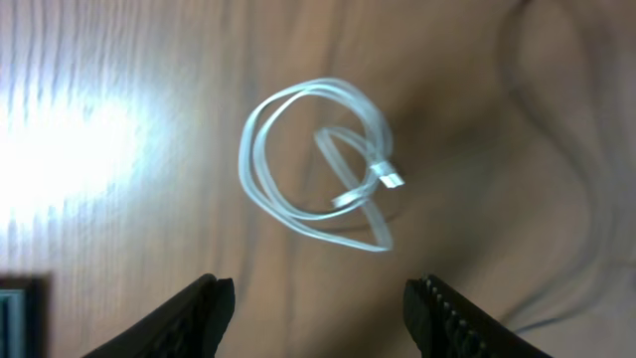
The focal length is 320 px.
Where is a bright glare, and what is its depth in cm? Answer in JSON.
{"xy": [67, 153], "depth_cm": 23.4}
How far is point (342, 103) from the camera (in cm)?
27.4
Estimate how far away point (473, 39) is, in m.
0.289
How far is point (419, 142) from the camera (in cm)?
29.9
